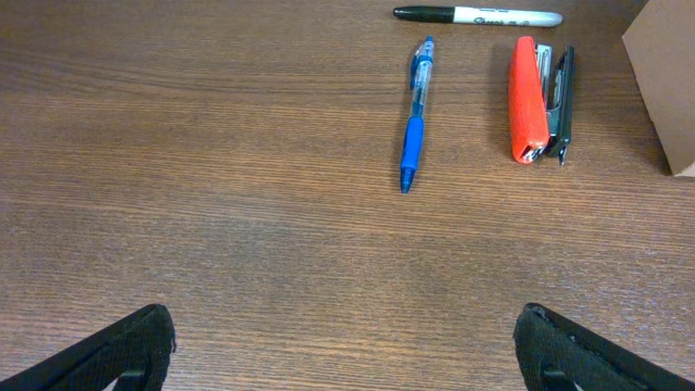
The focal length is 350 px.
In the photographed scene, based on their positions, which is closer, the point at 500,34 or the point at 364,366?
the point at 364,366

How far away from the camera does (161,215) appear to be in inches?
9.07

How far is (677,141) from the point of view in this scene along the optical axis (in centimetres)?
22.5

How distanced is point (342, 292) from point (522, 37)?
0.23 meters

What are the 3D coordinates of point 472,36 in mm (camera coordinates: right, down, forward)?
(104, -133, 292)

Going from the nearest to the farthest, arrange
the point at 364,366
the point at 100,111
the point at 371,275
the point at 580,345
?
the point at 580,345 < the point at 364,366 < the point at 371,275 < the point at 100,111

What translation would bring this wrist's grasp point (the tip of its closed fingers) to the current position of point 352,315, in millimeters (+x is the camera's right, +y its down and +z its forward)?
(3, 32, 100)

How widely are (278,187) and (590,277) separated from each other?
0.19 m

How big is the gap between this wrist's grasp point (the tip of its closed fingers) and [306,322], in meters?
0.11

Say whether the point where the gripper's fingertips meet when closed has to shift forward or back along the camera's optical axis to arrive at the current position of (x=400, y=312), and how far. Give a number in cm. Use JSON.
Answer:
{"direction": "forward", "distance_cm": 9.9}

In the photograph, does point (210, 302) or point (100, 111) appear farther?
point (100, 111)

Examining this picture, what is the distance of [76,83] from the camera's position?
0.960ft

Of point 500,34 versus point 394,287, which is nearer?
point 394,287

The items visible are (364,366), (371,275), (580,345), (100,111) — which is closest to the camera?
(580,345)

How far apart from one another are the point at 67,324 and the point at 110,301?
0.03 meters

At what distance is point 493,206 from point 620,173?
0.289ft

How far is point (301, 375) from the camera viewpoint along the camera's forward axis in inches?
7.20

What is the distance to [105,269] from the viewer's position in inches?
8.48

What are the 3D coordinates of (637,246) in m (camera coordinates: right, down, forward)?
(0.169, 0.029, 0.204)

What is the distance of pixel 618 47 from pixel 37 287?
17.46 inches

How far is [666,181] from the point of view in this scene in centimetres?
22.1

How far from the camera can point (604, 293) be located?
192 mm

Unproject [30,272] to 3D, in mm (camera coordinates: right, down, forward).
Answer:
(-198, 47, 217)

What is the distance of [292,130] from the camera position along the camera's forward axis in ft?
0.84

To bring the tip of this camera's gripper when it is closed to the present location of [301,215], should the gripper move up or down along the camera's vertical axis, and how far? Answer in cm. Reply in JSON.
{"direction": "up", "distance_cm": 2.2}

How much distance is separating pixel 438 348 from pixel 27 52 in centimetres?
41.5

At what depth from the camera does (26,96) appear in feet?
0.94
